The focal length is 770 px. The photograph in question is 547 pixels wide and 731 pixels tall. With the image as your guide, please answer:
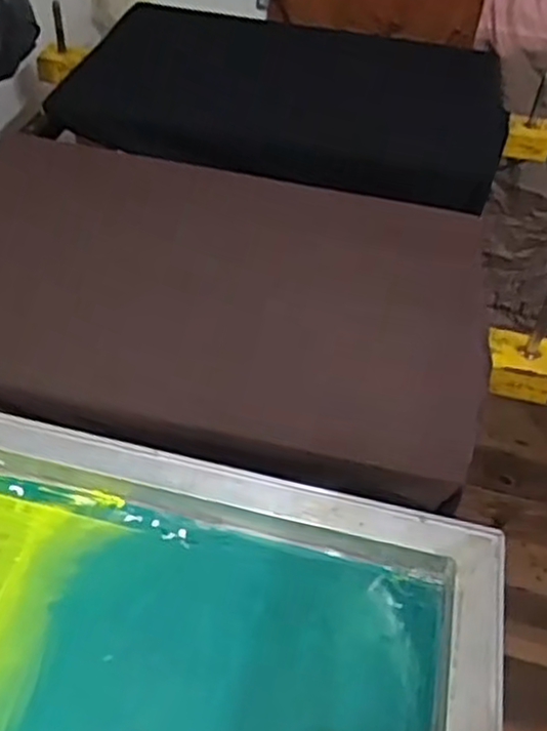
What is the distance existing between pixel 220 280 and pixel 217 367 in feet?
0.369

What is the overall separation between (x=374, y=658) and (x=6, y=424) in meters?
0.334

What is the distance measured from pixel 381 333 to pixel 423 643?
0.404 m

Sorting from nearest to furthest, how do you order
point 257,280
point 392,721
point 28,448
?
point 392,721 → point 28,448 → point 257,280

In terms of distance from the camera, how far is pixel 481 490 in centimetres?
172.4

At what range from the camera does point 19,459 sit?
1.980 feet

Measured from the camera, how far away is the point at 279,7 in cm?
160.0

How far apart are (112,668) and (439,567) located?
0.246 m

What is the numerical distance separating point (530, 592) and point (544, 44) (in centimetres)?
109.2

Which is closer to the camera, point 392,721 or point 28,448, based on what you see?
point 392,721

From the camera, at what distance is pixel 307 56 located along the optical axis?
46.77 inches

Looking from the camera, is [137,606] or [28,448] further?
[28,448]

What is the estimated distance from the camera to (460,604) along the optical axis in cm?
54.2

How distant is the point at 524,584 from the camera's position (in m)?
1.566

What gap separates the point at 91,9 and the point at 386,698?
1.323 meters

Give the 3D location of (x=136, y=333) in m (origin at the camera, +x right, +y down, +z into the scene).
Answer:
(-0.156, -0.036, 0.870)

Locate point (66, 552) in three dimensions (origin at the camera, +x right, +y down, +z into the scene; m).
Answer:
(-0.154, 0.139, 0.564)

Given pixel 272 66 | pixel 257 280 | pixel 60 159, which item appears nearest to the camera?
pixel 257 280

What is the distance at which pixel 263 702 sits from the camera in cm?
50.3

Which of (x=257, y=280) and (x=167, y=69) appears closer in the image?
(x=257, y=280)

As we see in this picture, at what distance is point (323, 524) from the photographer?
22.79 inches

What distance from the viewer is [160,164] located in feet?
3.106

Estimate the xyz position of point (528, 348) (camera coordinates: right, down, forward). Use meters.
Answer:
(0.264, -0.018, 0.801)
